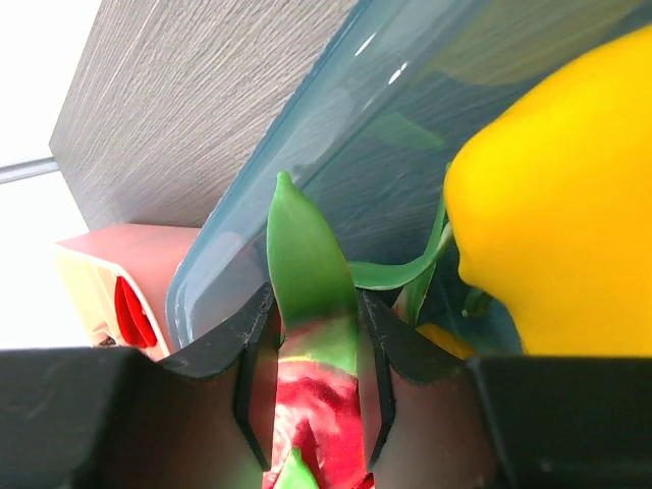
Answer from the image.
- Could you figure out which of the yellow pepper at 561,204 and the pink dragon fruit at 316,409 is farther away?
= pink dragon fruit
- Distance of pixel 411,451 from the lens? (Unit: cm) Roughly is fine. Just the number.
= 6
- What's the distance to pixel 304,35 from the camera position? (Unit: cm) Roughly is fine. Just the number.
= 17
- How far is pixel 411,451 away from the yellow pepper at 561,204? (Unit: cm) Roughly is fine. Just the number.
= 5
